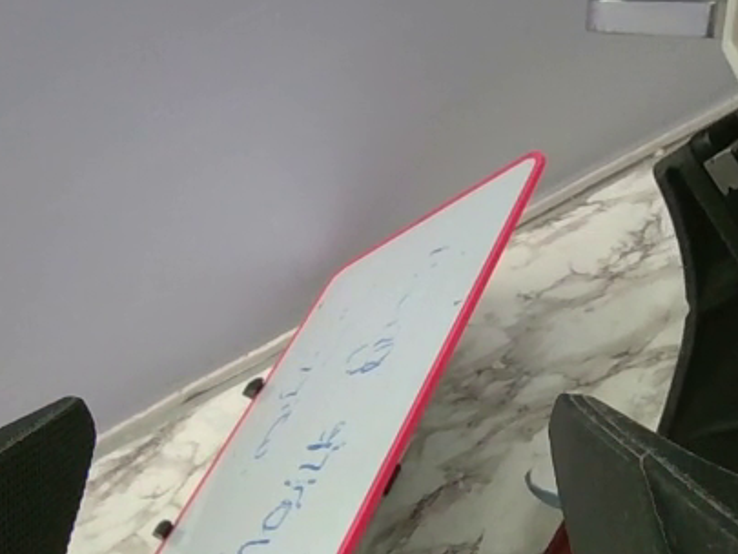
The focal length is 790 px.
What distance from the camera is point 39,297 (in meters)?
0.714

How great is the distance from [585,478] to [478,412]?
0.516 metres

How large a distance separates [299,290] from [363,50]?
0.794ft

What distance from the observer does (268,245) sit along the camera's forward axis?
2.483ft

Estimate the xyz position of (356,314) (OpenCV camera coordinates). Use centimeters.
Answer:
(-1.0, 3.0, 62.8)

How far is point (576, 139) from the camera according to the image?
2.623ft

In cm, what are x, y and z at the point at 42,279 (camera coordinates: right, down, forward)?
(-29.4, 0.3, 70.6)

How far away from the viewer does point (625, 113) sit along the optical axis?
80.1cm

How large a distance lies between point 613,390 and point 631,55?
0.347m

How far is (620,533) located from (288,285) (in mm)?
686

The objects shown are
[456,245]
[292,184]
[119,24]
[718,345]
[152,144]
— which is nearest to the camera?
[718,345]

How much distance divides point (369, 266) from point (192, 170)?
6.96 inches

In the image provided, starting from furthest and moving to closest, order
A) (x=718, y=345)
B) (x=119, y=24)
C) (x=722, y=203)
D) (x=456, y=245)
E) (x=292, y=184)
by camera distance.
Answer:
(x=292, y=184) → (x=119, y=24) → (x=456, y=245) → (x=718, y=345) → (x=722, y=203)

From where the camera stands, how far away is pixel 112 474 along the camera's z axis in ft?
2.458

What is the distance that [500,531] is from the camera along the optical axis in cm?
54.7

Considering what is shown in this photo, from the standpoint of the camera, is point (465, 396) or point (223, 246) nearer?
point (465, 396)

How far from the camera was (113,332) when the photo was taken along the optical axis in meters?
0.754

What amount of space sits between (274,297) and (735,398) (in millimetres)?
593

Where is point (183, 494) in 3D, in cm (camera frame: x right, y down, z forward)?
(-16.5, 19.4, 69.2)

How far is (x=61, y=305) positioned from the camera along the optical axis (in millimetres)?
723

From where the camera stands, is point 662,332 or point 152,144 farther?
point 152,144

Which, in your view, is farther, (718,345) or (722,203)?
(718,345)

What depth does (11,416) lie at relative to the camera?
0.766 meters
